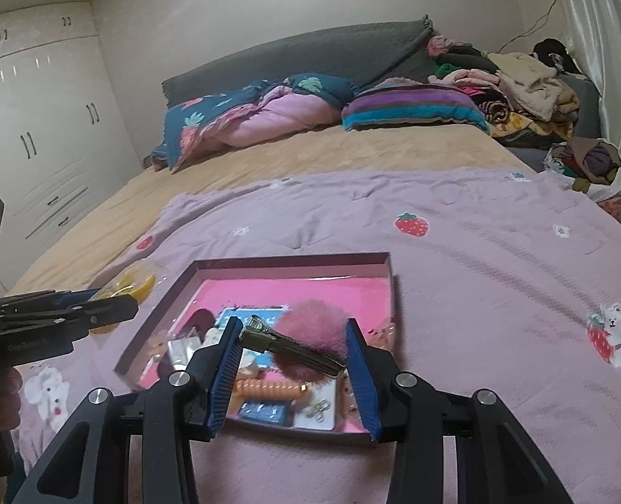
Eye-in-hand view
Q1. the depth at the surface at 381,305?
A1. Approx. 32.4 cm

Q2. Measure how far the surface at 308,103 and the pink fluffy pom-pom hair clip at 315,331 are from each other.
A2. Approx. 127.6 cm

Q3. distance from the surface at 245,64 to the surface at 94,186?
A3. Approx. 171.0 cm

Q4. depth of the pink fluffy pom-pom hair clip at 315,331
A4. Approx. 11.6 cm

